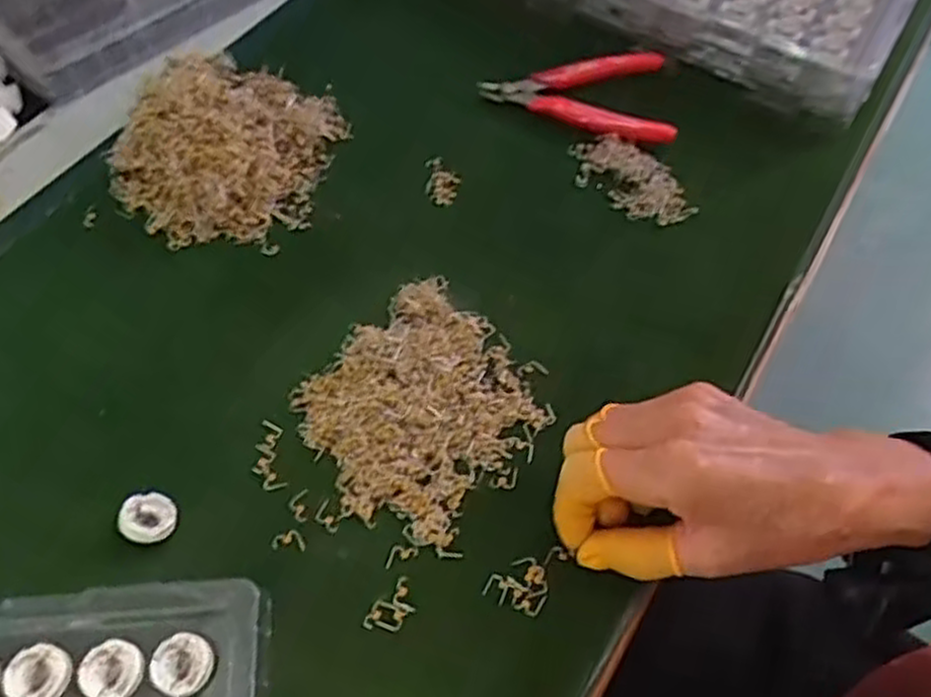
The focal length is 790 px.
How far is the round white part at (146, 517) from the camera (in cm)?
35.3
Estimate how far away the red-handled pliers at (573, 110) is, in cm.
50.2
